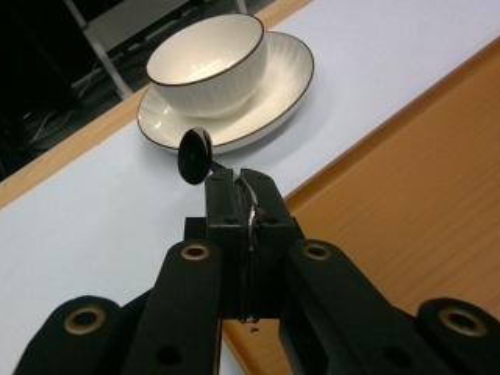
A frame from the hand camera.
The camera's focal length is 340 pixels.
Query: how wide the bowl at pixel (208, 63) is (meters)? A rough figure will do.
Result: around 0.10 m
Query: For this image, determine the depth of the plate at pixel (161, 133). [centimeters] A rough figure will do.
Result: around 33 cm
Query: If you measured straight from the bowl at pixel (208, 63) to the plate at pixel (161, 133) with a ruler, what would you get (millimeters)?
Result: around 92 mm
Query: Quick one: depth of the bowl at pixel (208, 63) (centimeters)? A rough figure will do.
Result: around 35 cm
